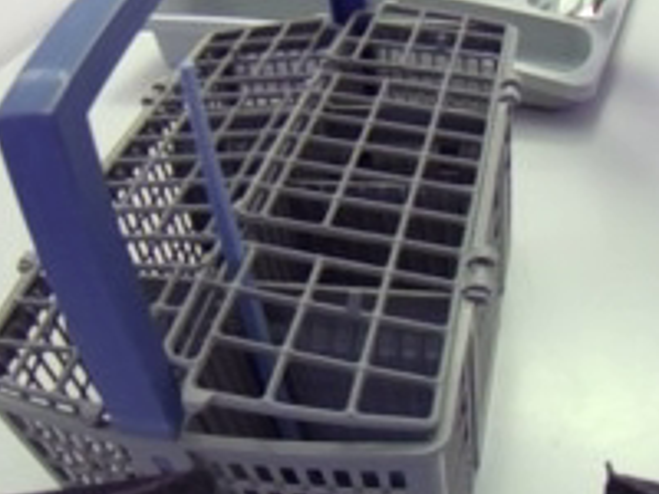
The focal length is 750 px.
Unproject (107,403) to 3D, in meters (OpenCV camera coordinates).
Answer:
(-0.056, 0.037, 0.176)

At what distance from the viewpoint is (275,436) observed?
184 millimetres

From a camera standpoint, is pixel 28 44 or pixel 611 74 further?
pixel 28 44

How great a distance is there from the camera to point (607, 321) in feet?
1.088

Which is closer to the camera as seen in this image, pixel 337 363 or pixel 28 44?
pixel 337 363

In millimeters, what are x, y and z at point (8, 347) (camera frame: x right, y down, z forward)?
(-100, 29, 216)

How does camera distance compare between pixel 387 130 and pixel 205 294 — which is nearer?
pixel 205 294

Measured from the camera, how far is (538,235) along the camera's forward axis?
0.383 metres

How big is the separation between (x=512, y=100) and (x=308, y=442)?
155mm

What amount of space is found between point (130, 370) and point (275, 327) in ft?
0.173

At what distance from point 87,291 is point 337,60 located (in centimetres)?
17.4

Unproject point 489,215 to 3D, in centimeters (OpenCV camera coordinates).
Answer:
(4.8, -1.0, 22.4)

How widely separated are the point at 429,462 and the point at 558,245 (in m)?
0.233

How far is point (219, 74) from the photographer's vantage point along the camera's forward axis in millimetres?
321

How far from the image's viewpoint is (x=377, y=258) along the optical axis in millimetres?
221

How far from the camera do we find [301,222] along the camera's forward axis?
22.0cm

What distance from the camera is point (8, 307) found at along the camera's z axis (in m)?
0.225

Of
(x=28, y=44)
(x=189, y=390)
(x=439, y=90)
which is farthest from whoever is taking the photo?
(x=28, y=44)

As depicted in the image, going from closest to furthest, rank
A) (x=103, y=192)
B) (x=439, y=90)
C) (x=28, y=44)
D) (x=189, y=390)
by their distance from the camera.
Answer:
(x=103, y=192) < (x=189, y=390) < (x=439, y=90) < (x=28, y=44)

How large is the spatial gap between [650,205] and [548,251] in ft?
0.232

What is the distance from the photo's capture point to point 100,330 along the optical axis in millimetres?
160

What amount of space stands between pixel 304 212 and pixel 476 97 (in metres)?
0.084

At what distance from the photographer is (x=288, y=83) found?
307 millimetres
